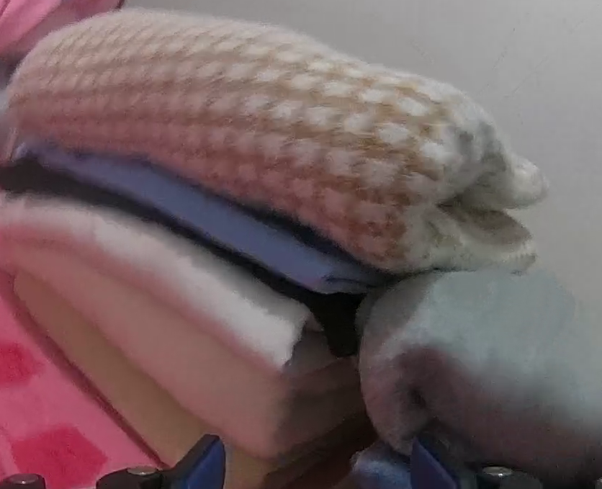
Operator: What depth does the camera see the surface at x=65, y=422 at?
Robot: 10.6 in.
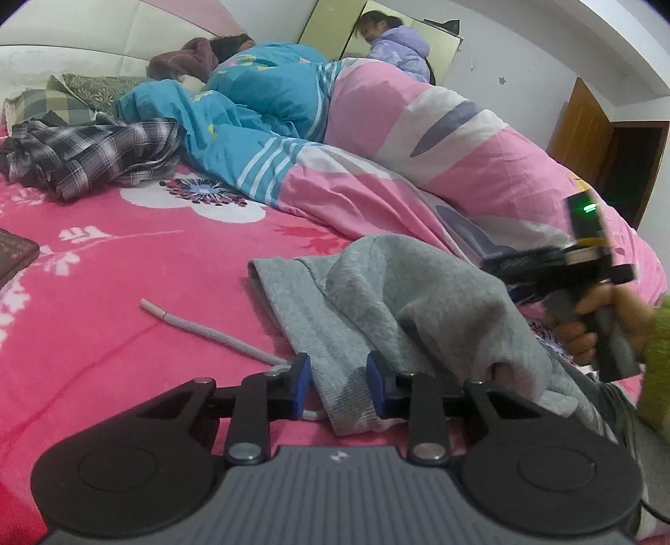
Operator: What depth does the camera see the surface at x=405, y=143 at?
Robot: 18.4 in.
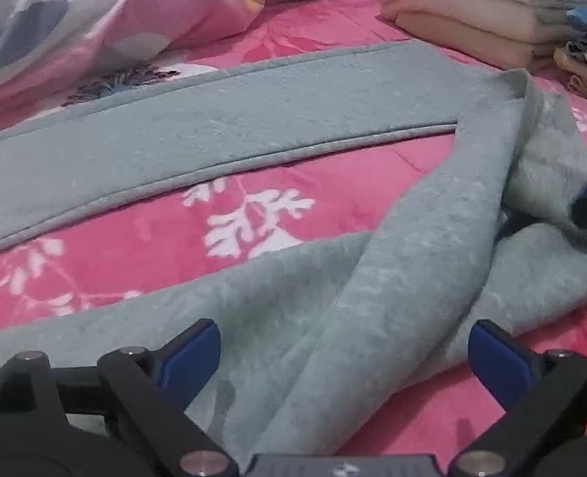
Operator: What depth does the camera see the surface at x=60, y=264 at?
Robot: 10.1 in.
